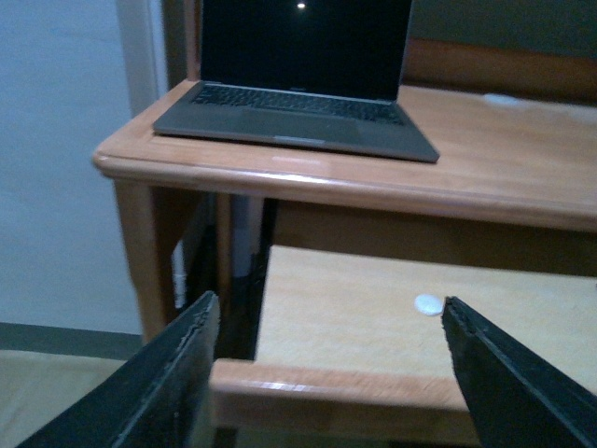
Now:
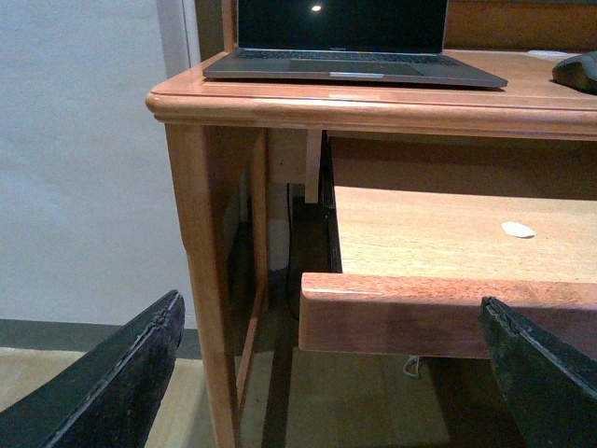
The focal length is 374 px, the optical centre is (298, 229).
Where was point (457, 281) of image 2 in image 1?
[351, 374]
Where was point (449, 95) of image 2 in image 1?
[382, 170]
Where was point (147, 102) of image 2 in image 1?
[94, 160]
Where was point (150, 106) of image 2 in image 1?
[97, 165]
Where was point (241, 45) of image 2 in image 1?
[203, 78]
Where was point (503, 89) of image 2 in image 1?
[435, 161]
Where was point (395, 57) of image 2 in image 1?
[348, 107]
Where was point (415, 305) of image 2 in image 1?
[309, 399]
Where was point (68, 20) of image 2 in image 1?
[28, 35]
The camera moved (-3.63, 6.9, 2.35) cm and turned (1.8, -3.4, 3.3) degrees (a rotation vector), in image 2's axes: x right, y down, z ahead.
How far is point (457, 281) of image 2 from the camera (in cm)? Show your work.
Match in image 1: (351, 374)
Lens distortion: small
Without the rotation = (351, 374) rotated by (-1.8, 3.4, -3.3) degrees = (384, 385)
Disparity in y = 385 − 281 = 104 px
Pixels from centre = 385 − 229 = 156 px
Depth = (focal length × move down − pixels from centre × move ahead) ÷ disparity = (374 × 6.9 − 156 × 2.35) ÷ 104 = (2580.6 − 366.6) ÷ 104 = 2214 ÷ 104 = 21.3 cm
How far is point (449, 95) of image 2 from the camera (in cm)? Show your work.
Match in image 1: (382, 170)
Lens distortion: small
Without the rotation = (382, 170) rotated by (-1.8, 3.4, -3.3) degrees = (402, 176)
Disparity in y = 176 − 95 = 81 px
Pixels from centre = 176 − 229 = -53 px
Depth = (focal length × move down − pixels from centre × move ahead) ÷ disparity = (374 × 6.9 − (-53) × 2.35) ÷ 81 = (2580.6 − (-124.55)) ÷ 81 = 2705.15 ÷ 81 = 33.4 cm
